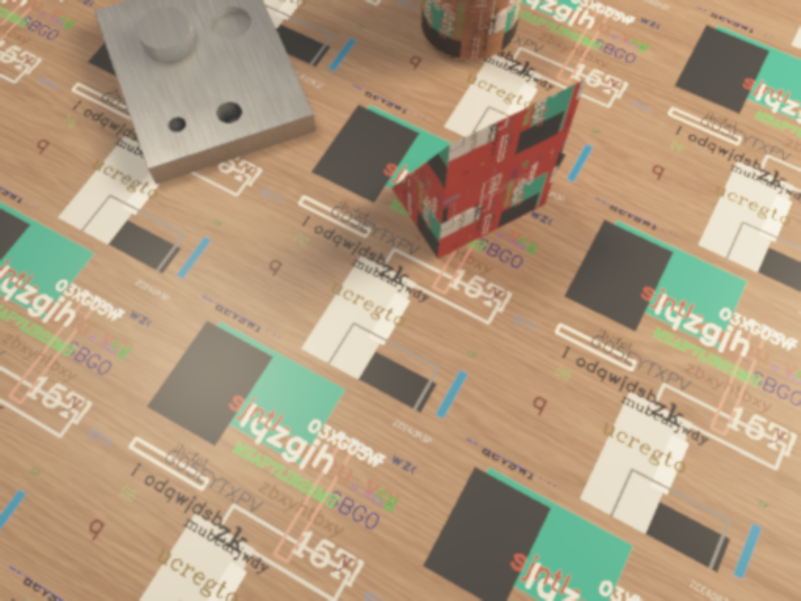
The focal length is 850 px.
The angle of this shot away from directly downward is 24 degrees.
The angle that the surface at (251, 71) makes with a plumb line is 90 degrees.
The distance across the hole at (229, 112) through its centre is 1.8 centimetres.
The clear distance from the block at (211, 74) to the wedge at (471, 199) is 7.2 centimetres.
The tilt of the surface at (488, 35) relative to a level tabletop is 90 degrees.
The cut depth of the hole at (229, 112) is 1.7 centimetres.
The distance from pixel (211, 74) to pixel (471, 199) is 22.3 centimetres.
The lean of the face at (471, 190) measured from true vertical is 0 degrees.
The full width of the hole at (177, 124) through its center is 1.3 centimetres.
